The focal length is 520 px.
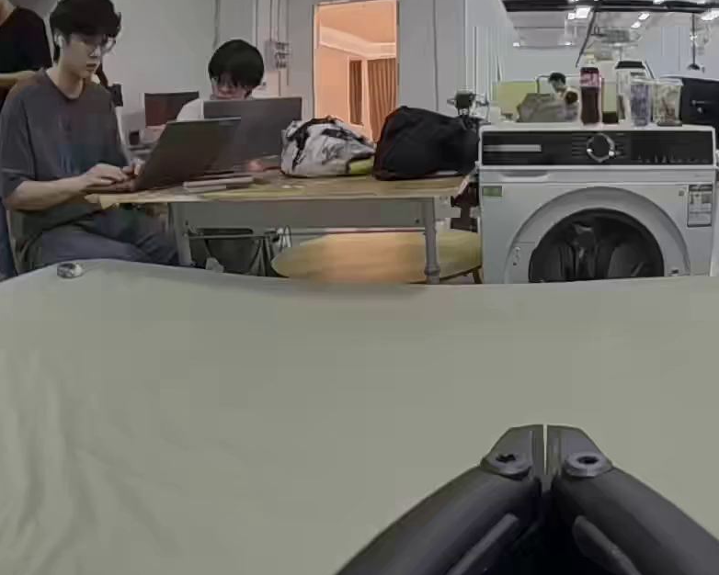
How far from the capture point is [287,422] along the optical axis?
1.810 feet

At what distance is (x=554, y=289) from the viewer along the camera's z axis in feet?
2.888

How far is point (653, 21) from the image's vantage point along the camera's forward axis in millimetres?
6198

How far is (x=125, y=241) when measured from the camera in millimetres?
1525

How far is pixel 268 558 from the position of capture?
366mm

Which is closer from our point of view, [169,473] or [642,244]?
[169,473]

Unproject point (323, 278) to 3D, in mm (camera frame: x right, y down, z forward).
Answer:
(-107, -23, 1543)

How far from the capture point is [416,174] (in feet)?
3.862

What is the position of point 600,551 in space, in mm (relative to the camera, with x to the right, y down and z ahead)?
(35, 45, 73)

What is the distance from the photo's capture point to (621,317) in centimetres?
71.3

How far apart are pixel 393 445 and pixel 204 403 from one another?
0.781ft

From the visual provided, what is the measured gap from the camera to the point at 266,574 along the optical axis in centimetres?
35.0

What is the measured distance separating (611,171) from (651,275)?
30.9 centimetres

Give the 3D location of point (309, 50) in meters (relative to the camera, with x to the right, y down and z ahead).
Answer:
(-0.752, -2.828, 6.070)

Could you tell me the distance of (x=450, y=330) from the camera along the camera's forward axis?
762 mm

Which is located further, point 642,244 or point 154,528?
point 642,244

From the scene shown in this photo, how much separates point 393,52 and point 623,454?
6420 mm

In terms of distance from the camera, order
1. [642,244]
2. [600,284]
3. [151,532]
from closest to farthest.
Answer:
[151,532], [600,284], [642,244]

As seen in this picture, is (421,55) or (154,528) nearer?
(154,528)

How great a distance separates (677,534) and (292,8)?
686.2 cm

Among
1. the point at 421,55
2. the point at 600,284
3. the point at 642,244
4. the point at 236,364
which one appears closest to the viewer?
the point at 236,364

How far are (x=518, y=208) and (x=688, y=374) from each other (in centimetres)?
73.7

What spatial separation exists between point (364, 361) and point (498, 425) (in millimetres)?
232
